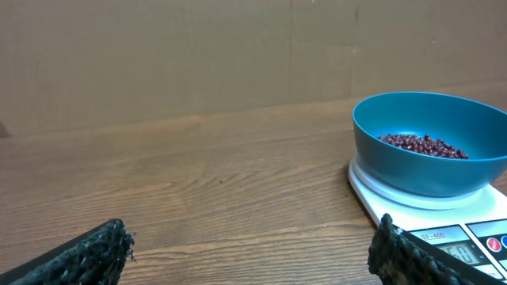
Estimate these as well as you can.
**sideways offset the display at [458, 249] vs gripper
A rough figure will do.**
0.19 m to the right or so.

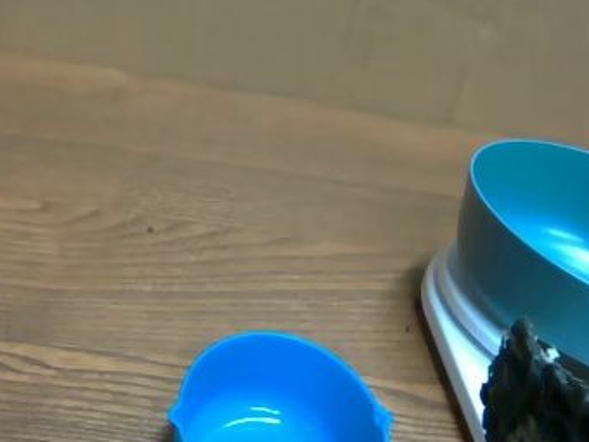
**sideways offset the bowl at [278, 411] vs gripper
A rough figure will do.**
0.02 m to the right or so.

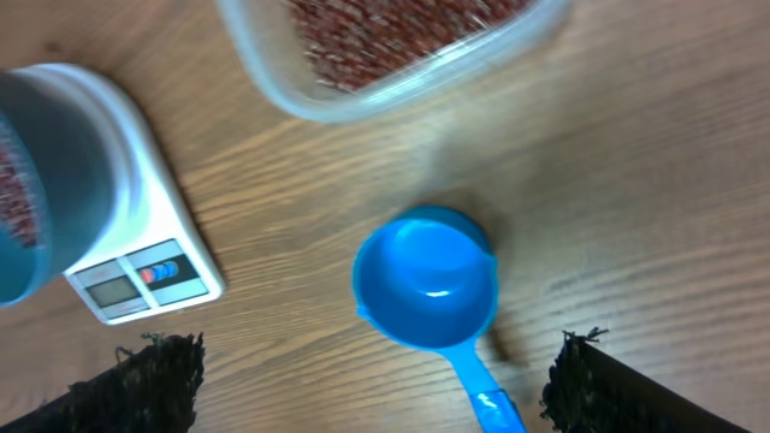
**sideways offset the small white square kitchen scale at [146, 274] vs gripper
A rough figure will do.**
0.20 m to the left or so.

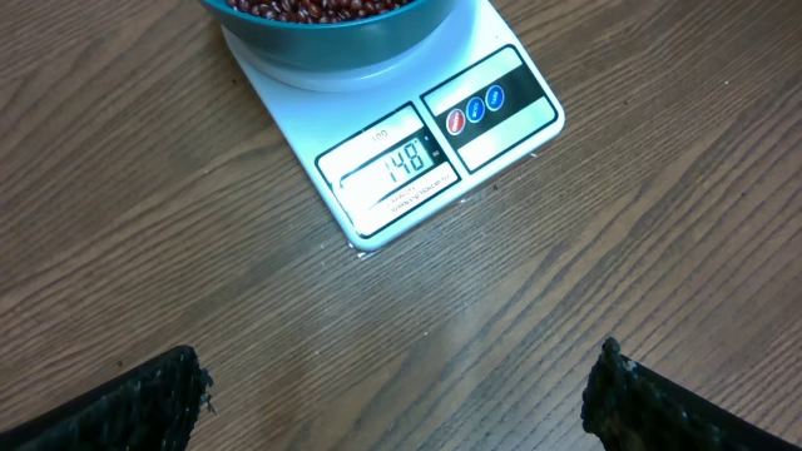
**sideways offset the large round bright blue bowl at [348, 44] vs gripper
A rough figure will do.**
0.02 m to the left or so.

